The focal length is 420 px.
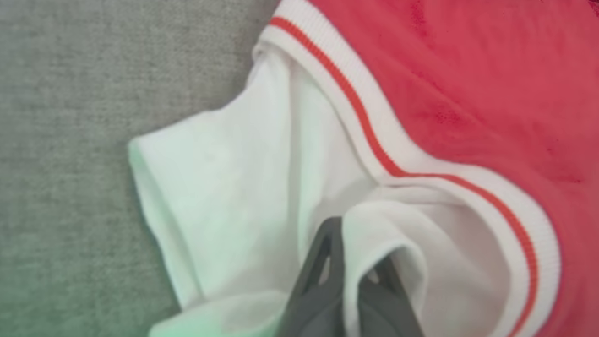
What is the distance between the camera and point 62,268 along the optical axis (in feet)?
0.288

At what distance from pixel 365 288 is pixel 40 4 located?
9.6 centimetres

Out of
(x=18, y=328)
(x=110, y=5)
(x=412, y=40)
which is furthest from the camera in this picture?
(x=412, y=40)

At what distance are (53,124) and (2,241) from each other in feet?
0.083

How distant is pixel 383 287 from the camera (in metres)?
0.075

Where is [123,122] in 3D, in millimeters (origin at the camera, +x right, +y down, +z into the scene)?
(-40, -11, 100)

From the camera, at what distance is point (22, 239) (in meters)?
0.086

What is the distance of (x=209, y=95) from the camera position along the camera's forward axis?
0.366 feet

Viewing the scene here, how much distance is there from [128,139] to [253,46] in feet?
0.145

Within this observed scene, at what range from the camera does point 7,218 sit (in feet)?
0.283

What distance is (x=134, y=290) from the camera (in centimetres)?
9.2

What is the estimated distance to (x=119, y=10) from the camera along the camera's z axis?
0.109m

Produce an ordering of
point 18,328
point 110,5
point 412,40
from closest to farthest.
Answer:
point 18,328
point 110,5
point 412,40

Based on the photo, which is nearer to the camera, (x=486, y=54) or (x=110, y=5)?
(x=110, y=5)

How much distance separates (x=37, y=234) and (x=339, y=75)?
7.8 cm

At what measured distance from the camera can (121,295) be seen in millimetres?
91

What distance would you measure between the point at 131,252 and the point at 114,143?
0.97 inches

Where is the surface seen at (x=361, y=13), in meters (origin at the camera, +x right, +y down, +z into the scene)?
(0.019, -0.049, 0.130)

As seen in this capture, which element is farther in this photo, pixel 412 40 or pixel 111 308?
pixel 412 40

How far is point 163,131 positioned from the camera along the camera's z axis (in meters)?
0.101

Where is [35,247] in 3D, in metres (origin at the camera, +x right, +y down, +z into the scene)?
(-0.051, 0.015, 0.087)

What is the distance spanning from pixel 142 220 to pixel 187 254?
13 mm

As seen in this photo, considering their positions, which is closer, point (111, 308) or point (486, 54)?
point (111, 308)
